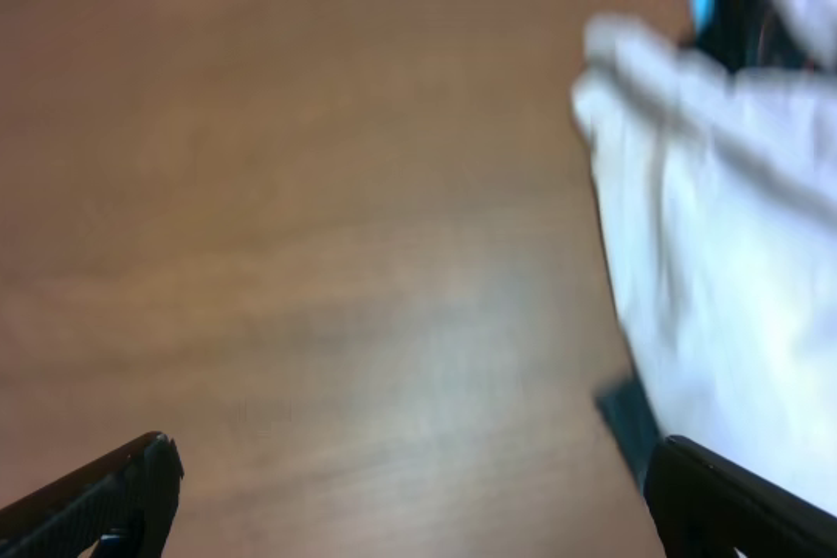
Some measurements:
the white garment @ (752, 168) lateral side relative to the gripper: right
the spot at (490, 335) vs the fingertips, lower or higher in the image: higher
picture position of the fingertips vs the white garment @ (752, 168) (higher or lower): lower
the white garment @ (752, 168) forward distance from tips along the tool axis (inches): 10
